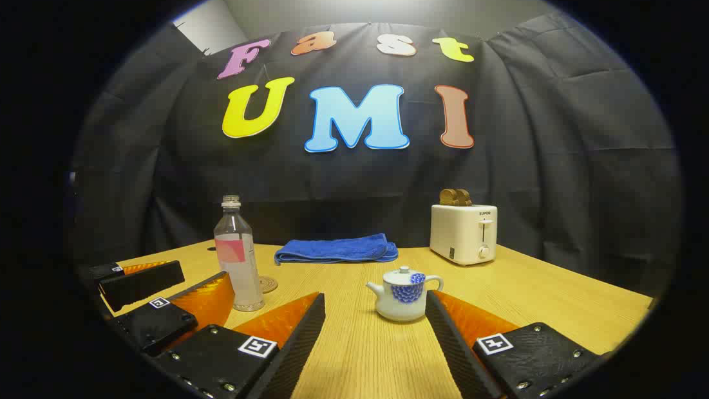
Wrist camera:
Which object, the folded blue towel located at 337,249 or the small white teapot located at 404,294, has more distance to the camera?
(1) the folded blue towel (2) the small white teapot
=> 1
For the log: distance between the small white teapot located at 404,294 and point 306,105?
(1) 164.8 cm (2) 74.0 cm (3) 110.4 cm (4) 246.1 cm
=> 2
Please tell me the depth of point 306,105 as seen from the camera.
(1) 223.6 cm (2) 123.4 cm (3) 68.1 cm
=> 3
